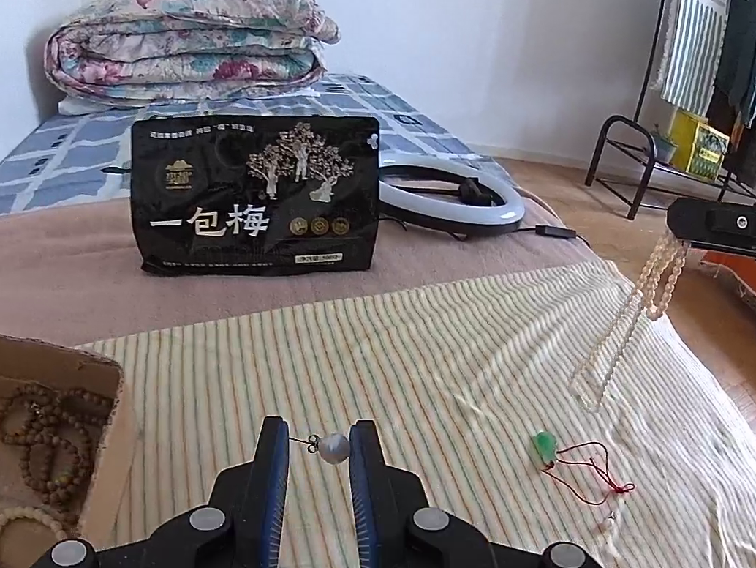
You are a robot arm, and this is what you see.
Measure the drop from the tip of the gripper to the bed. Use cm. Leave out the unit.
14.4
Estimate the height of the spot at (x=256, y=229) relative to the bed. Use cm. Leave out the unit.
4.2
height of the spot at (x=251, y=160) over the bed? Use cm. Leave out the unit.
10.2
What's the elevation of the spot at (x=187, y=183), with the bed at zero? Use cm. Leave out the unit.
8.5
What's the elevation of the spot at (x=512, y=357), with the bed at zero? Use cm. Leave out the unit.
0.0
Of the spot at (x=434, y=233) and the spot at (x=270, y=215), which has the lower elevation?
spot at (x=434, y=233)
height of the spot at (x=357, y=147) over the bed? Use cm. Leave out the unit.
11.8
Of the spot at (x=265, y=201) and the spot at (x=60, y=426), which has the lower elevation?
spot at (x=60, y=426)
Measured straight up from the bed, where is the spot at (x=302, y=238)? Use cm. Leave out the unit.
3.5
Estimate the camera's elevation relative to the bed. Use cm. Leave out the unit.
25.5
